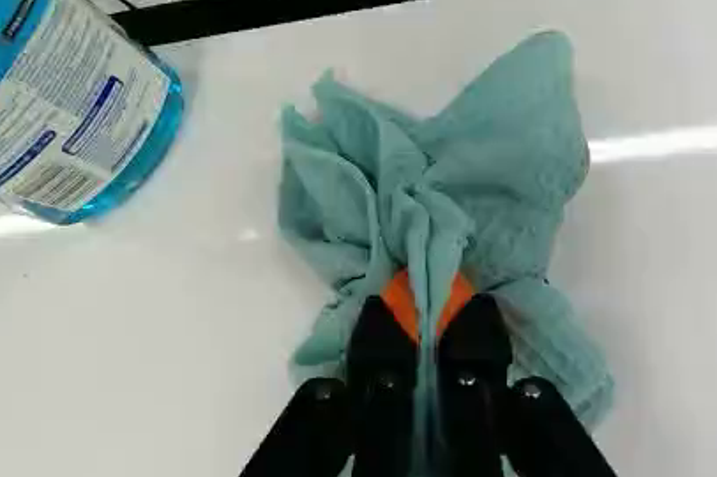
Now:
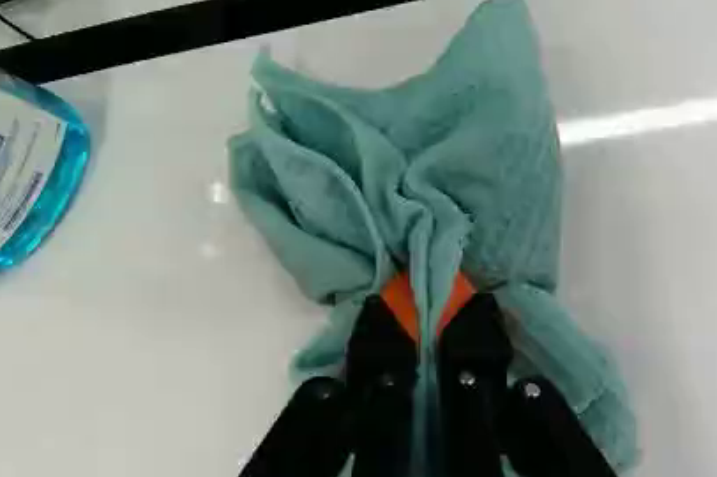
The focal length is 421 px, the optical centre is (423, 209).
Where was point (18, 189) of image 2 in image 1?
[128, 134]
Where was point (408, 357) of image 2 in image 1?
moved
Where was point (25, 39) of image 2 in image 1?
[126, 8]
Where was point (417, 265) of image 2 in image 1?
moved
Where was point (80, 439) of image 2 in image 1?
[163, 373]
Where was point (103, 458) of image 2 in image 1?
[185, 391]
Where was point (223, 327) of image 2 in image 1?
[305, 273]
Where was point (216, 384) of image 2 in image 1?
[297, 324]
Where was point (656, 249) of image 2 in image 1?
[713, 215]
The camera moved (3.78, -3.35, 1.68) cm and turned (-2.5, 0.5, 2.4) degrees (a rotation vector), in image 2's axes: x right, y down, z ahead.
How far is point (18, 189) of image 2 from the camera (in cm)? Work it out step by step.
Same point in image 1: (128, 134)
Lens distortion: small
With the camera's turn undone = (128, 134) rotated by (2.5, -0.5, -2.4) degrees = (117, 127)
Parallax in x = 117 - 18 = 99 px
Pixels from centre = 117 - 423 = -306 px
Depth = (focal length * move right - pixels from centre * move ahead) / parallax = (421 * 3.78 - (-306) * 1.68) / 99 = (1591.38 - (-514.08)) / 99 = 2105.46 / 99 = 21.3 cm
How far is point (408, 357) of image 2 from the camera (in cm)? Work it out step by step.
Same point in image 1: it moved, so can't triangulate
Estimated depth: about 12.4 cm
